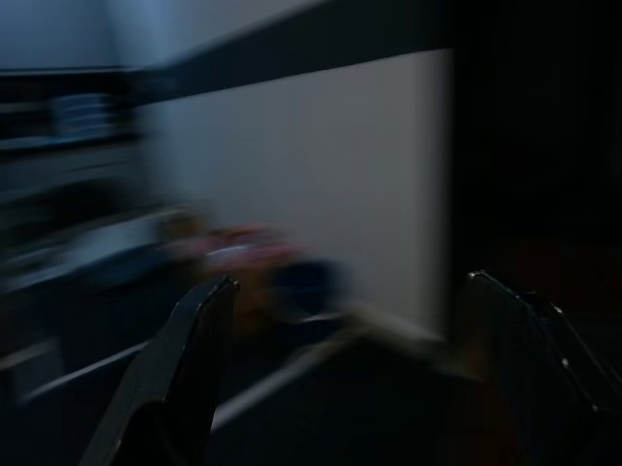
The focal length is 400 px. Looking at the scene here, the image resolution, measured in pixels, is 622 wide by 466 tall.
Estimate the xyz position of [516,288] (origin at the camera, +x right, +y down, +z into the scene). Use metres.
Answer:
(0.046, 0.013, 0.089)

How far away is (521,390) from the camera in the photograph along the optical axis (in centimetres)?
8.6

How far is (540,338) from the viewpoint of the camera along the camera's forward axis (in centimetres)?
7.7

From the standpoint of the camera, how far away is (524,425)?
8.0 cm

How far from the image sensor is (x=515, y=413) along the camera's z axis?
0.281ft

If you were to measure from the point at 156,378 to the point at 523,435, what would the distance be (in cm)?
7.2

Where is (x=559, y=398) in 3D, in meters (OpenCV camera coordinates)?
(0.049, 0.033, 0.078)

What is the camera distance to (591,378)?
0.069m

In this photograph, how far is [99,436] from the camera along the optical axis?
62 mm

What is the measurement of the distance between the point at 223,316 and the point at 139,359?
0.087ft

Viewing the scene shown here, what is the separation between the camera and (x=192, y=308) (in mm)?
87

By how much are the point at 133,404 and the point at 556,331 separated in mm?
78

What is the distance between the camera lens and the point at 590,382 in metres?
0.069

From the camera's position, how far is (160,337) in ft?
0.260

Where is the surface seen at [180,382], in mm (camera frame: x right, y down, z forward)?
(-24, 27, 69)
